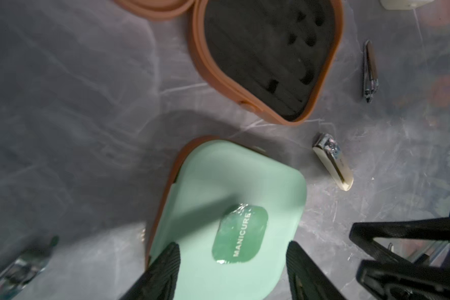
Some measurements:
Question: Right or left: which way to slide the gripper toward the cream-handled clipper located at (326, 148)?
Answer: right

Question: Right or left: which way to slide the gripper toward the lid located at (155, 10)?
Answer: left

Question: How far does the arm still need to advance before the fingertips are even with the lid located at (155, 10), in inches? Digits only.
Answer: 2

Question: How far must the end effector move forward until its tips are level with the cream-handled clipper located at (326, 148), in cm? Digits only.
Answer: 9

